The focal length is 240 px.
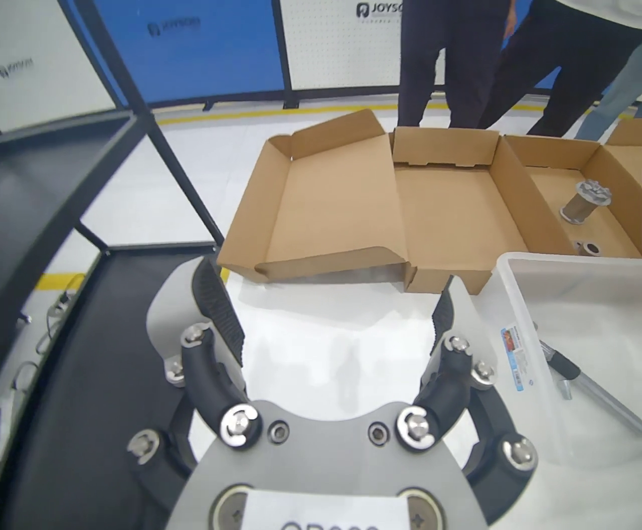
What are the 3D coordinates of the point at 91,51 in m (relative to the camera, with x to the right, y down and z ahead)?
(-1.437, -1.377, 1.348)

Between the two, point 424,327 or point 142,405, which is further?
point 142,405

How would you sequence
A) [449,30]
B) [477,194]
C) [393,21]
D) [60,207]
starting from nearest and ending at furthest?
[60,207]
[477,194]
[449,30]
[393,21]

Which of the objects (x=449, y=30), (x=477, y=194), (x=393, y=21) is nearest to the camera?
(x=477, y=194)

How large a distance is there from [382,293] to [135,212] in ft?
5.166

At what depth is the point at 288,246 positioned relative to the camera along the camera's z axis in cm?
37.5

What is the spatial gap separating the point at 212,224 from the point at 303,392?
1.478 ft

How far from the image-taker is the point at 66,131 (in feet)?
1.295

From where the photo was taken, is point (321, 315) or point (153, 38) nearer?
point (321, 315)

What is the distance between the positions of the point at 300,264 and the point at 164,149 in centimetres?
33.1

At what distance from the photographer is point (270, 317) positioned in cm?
33.4

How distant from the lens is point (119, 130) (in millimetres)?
355

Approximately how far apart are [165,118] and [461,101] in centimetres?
213.2

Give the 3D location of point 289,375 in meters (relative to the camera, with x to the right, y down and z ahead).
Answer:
(-0.033, 0.131, 0.291)

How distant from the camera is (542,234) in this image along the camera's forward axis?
0.330m

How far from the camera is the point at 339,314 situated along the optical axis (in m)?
0.326

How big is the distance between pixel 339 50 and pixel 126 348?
1981 mm

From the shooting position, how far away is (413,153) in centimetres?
46.1

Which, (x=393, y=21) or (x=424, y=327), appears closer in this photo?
(x=424, y=327)

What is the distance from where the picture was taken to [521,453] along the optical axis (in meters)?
0.060

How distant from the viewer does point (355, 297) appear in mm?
336

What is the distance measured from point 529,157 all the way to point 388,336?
486mm

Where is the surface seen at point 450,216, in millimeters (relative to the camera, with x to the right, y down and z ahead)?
(230, -89, 407)
